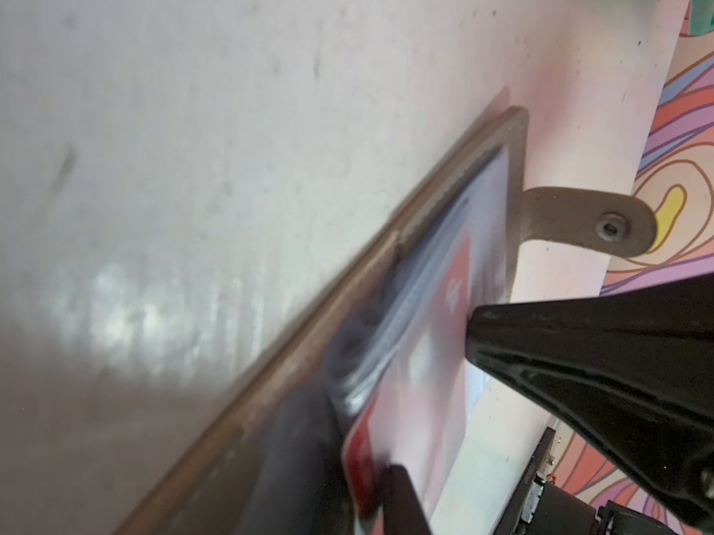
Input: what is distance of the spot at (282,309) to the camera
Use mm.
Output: 71
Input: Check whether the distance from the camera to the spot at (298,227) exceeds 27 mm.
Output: yes
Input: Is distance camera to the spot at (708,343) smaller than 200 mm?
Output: yes
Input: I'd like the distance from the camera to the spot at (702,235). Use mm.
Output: 590
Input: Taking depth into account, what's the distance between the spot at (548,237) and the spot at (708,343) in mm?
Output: 68
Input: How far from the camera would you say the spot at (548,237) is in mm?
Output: 161
